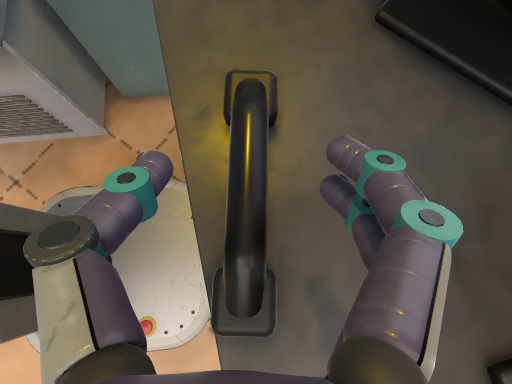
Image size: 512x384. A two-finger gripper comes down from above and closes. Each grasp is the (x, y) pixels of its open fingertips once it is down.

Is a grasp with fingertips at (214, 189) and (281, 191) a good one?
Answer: Yes

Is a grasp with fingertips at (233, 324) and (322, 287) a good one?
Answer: No

